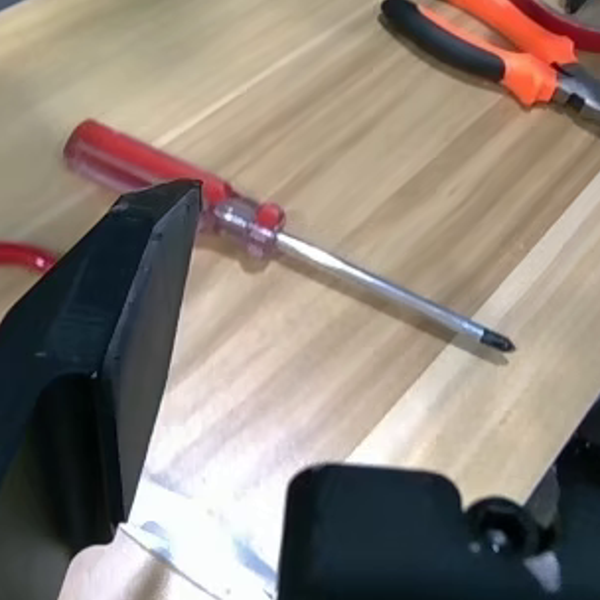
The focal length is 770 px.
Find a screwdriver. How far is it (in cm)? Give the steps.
Location: (111, 158)
Opposite edges: (69, 138), (514, 346)
Size in the image = √((514 − 69)² + (346 − 138)²) = 491 px
Real size ≈ 18.6 cm
Depth = focal length × real size ÷ size in the image = 770 × 18.6 ÷ 491 = 29.2 cm
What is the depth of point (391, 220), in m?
0.32
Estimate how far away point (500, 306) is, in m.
0.30
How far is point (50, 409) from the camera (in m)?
0.08
